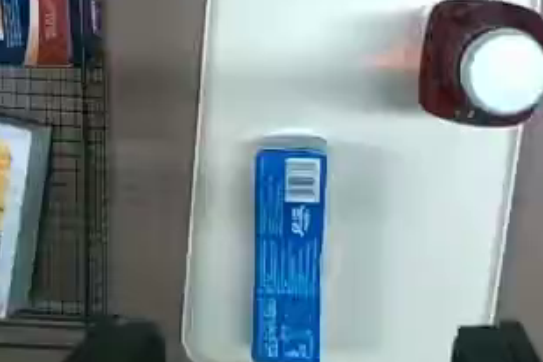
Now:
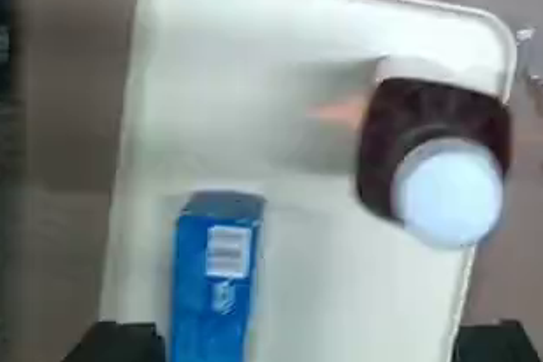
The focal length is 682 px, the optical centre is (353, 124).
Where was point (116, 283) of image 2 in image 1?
[202, 222]
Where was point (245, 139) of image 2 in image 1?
[307, 87]
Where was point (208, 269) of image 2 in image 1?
[286, 196]
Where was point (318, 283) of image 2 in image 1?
[379, 212]
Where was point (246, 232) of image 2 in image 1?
[318, 162]
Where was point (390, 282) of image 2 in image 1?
[442, 206]
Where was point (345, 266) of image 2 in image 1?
[401, 194]
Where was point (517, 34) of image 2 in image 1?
out of view
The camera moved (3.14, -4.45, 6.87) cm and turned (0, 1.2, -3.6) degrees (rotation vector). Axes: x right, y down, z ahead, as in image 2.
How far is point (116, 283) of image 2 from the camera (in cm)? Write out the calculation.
In image 1: (202, 222)
Lens distortion: small
Without the rotation = (202, 222) rotated by (0, -1.2, 3.6) degrees = (181, 212)
Disparity in y = 212 − 283 = -71 px
Pixels from centre = 212 − 124 = 88 px
Depth = (focal length × move down − pixels from centre × move ahead) / disparity = (682 × (-4.45) − 88 × 6.87) / (-71) = (-3034.9 − 604.56) / (-71) = -3639.46 / (-71) = 51.3 cm
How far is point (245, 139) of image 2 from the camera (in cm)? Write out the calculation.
In image 1: (307, 87)
Lens distortion: small
Without the rotation = (307, 87) rotated by (0, -1.2, 3.6) degrees = (295, 84)
Disparity in y = 84 − 139 = -55 px
Pixels from centre = 84 − 124 = -40 px
Depth = (focal length × move down − pixels from centre × move ahead) / disparity = (682 × (-4.45) − (-40) × 6.87) / (-55) = (-3034.9 − (-274.8)) / (-55) = -2760.1 / (-55) = 50.2 cm
